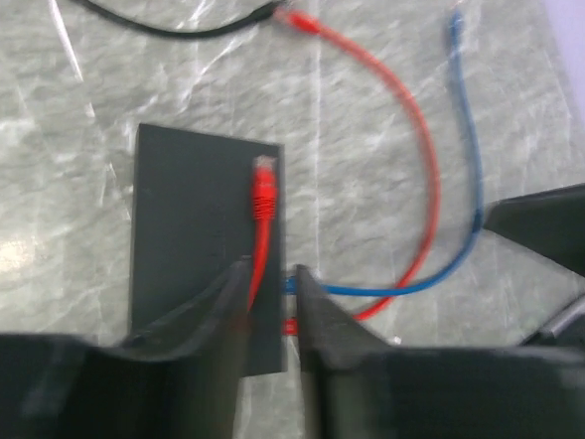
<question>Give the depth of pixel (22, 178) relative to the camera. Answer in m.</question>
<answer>0.227 meters</answer>
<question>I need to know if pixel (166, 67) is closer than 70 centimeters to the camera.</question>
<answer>yes</answer>
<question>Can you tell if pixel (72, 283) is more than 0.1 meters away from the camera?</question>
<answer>yes</answer>
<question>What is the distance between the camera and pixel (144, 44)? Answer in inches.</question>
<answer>10.8 inches</answer>
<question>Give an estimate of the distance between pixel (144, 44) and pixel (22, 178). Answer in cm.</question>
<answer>12.3 centimeters</answer>
